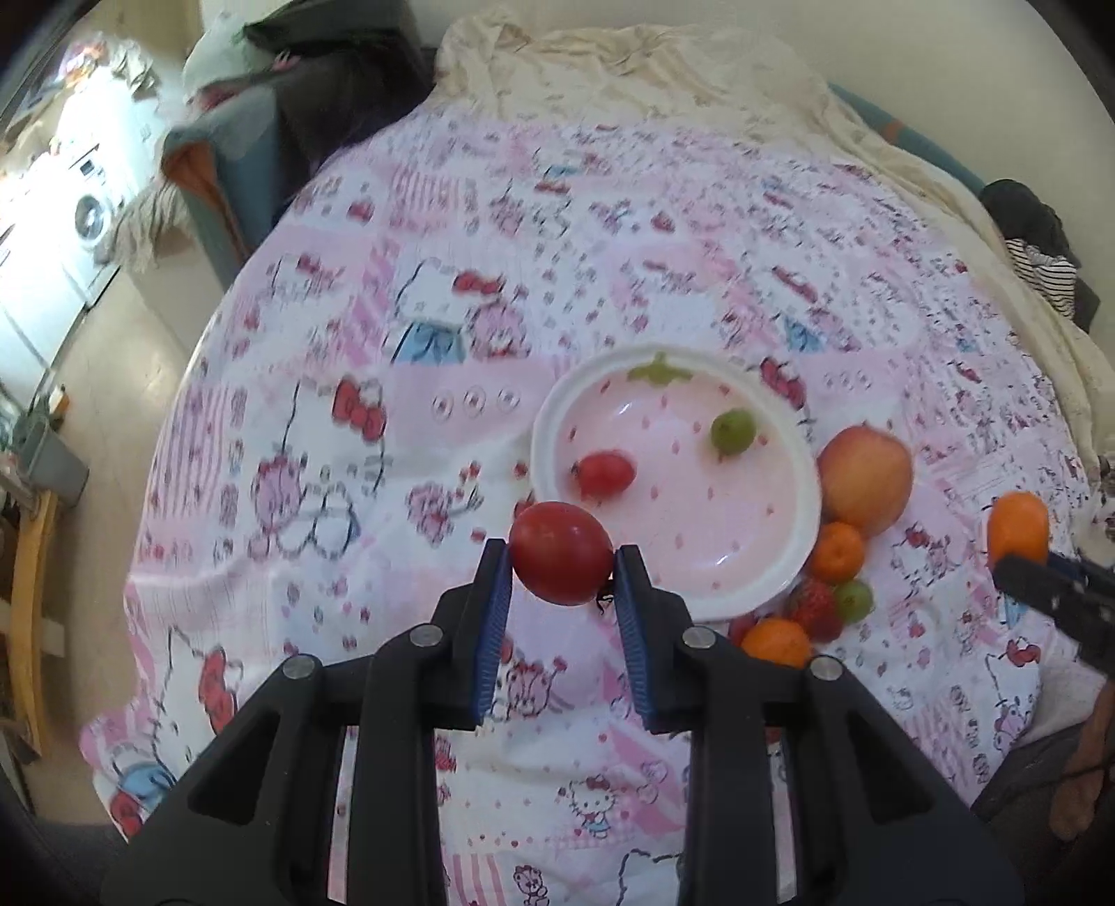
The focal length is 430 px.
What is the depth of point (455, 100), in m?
0.704
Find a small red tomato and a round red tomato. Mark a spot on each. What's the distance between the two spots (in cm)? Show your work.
Small red tomato: at (604, 472), depth ≈ 25.7 cm
Round red tomato: at (561, 552), depth ≈ 11.7 cm
Difference in the image plane ≈ 3.0 cm
Depth difference = 25.7 - 11.7 = 14.0 cm
Total distance = √(difference in the image plane² + depth difference²) = √(3.0² + 14.0²) = 14.3 cm
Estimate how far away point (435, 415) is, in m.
0.277
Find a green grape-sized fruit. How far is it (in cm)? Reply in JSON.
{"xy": [732, 431], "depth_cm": 27.7}
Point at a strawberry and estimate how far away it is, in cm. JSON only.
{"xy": [812, 608], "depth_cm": 21.1}
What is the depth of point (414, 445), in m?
0.269
